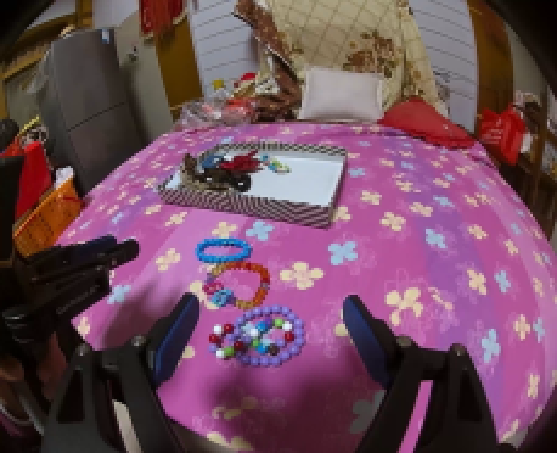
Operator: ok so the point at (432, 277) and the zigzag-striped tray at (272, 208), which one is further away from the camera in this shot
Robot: the zigzag-striped tray at (272, 208)
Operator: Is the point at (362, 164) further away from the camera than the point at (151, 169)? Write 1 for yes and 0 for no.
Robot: 0
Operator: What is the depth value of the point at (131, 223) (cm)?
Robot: approximately 35.9cm
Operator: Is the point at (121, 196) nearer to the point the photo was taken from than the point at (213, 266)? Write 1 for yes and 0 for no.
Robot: 0
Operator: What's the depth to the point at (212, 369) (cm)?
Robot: approximately 15.9cm
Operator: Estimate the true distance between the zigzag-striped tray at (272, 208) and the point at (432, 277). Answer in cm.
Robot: approximately 22.3cm
